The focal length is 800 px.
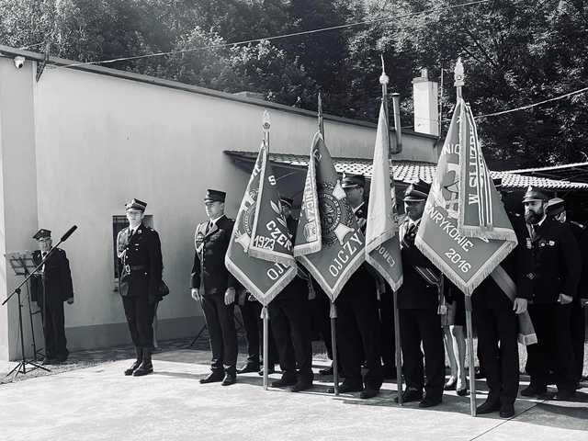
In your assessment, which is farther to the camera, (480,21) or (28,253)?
(480,21)

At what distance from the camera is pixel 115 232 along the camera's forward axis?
12.9m

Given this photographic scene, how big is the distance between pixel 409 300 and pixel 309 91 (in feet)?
81.5

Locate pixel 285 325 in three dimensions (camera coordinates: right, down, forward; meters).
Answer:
(-0.09, 1.07, 8.12)

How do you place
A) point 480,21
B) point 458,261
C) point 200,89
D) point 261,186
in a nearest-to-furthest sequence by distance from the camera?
point 458,261, point 261,186, point 200,89, point 480,21

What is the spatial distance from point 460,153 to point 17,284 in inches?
287

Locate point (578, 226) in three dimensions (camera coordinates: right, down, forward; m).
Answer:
(2.90, 0.06, 8.14)

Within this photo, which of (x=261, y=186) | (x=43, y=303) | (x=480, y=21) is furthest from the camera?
(x=480, y=21)

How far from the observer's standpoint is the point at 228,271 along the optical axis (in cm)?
832

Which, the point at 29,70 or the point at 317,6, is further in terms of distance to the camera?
the point at 317,6

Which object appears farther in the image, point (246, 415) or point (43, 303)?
point (43, 303)

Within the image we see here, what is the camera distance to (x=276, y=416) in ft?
22.2

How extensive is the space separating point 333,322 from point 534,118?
23535mm

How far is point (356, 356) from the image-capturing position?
761 centimetres

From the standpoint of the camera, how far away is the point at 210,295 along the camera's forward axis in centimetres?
840

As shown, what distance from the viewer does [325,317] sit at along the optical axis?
885 centimetres

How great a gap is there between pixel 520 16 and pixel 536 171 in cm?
1218

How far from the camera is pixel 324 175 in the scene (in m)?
7.71

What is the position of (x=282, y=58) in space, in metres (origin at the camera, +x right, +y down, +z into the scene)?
(-0.44, -6.21, 30.53)

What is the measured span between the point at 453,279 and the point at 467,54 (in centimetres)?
2556

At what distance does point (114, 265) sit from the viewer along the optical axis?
41.9 feet

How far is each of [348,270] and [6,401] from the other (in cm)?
378

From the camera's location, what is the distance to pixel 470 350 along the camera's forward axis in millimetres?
6449
